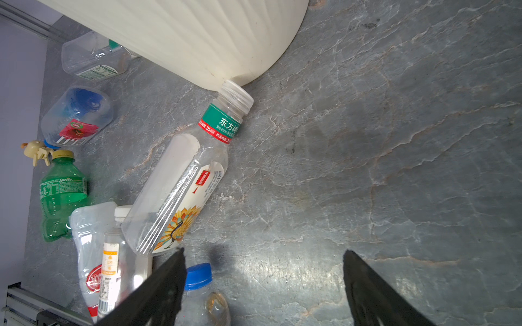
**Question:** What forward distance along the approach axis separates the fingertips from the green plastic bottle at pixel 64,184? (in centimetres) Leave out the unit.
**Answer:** 22.6

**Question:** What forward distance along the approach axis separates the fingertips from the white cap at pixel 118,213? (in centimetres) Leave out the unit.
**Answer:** 13.4

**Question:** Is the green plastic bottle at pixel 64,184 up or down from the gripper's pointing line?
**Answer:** down

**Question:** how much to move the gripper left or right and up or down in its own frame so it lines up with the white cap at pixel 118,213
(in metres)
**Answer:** left: 0.199; down: 0.092

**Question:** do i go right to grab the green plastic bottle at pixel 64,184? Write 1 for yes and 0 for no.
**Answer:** 0

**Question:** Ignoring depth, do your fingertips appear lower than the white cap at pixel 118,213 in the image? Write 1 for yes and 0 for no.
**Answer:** 1

